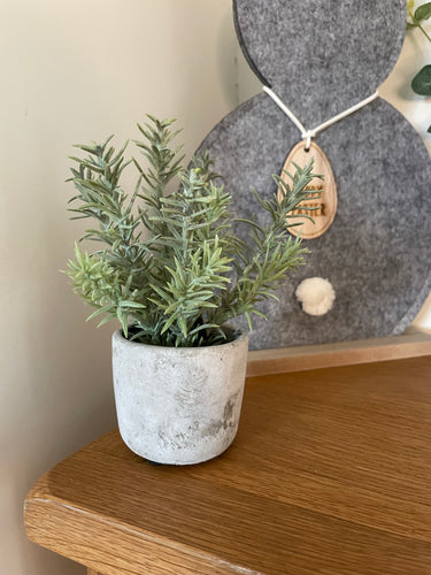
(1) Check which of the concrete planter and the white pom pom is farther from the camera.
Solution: The white pom pom.
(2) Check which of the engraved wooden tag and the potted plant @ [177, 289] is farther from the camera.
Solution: The engraved wooden tag.
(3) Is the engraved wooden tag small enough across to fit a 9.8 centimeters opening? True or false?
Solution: True.
